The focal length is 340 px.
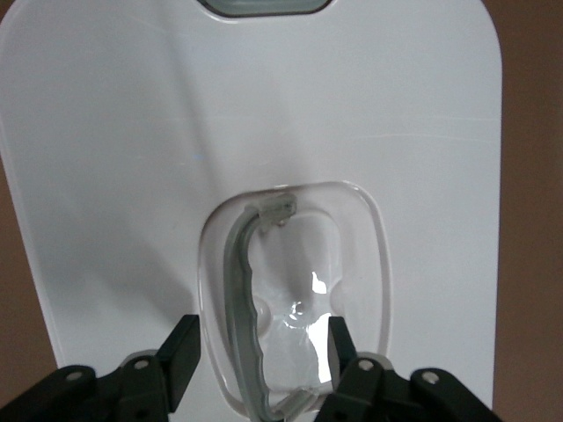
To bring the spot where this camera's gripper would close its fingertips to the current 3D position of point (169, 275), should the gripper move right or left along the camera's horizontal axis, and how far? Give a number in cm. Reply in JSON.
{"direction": "left", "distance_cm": 4.5}

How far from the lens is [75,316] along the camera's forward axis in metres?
0.156

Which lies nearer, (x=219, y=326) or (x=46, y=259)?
(x=46, y=259)

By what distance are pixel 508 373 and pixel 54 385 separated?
0.473 meters

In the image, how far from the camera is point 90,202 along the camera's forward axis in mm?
148

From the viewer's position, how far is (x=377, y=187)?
0.586ft

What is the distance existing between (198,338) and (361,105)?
0.441 feet

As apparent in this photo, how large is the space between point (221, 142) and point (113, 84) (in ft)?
0.162

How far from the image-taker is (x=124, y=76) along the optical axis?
0.460 feet

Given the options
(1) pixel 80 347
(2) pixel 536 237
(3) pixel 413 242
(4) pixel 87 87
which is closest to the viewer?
(4) pixel 87 87

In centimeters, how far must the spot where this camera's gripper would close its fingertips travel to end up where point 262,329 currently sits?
1.3

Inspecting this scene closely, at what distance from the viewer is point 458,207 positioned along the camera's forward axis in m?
0.188

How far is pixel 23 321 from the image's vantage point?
0.209 m

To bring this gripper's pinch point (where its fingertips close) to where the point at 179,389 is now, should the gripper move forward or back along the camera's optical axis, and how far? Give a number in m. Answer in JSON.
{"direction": "back", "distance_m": 0.034}

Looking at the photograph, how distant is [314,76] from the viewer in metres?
0.157

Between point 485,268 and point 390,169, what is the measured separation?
0.087 meters

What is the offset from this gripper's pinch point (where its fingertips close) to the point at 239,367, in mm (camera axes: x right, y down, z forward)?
(-12, 14, 6)

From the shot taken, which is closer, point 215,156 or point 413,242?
point 215,156

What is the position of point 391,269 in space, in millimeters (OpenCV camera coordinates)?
(60, 31, 191)

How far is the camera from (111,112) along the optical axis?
0.142 m

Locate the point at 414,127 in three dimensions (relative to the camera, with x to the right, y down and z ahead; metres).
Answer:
(0.067, -0.045, 0.173)

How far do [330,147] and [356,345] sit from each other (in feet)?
0.373

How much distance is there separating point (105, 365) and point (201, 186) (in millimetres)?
99

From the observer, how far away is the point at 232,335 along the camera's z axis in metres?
0.170

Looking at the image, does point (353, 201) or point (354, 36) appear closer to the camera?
point (354, 36)

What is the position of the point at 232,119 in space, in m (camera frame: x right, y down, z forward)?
(-0.023, -0.043, 0.154)

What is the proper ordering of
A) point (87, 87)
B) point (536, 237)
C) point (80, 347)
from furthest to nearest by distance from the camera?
point (536, 237), point (80, 347), point (87, 87)
